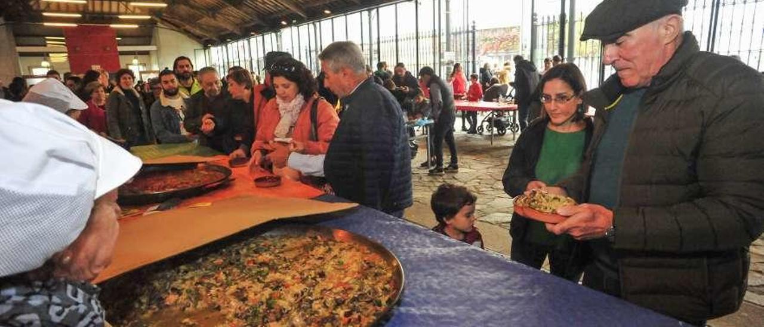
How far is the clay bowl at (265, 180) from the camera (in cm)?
247.9
